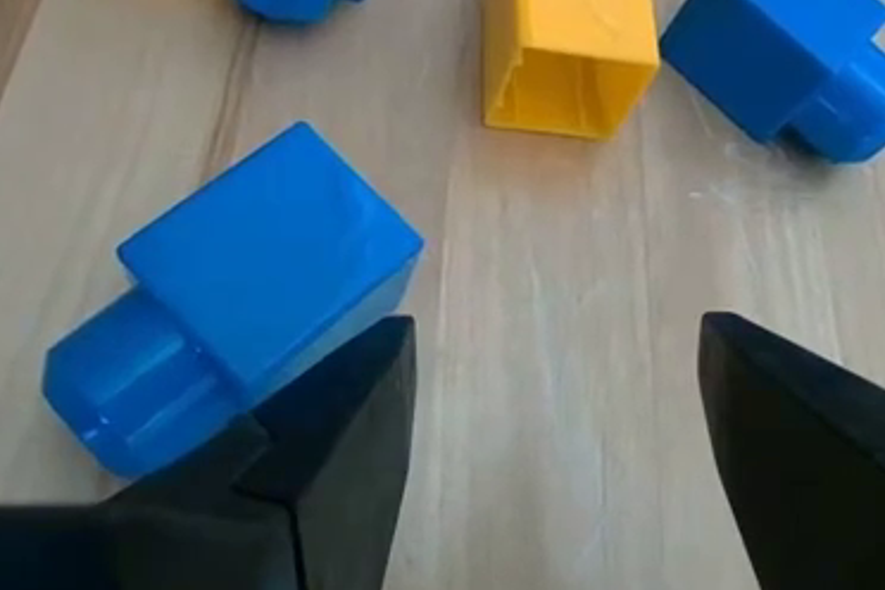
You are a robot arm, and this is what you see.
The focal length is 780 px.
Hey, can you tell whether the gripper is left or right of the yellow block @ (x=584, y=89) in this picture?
left
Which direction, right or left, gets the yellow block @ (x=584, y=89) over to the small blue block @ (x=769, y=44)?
right
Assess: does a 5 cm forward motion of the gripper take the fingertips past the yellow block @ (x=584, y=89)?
no
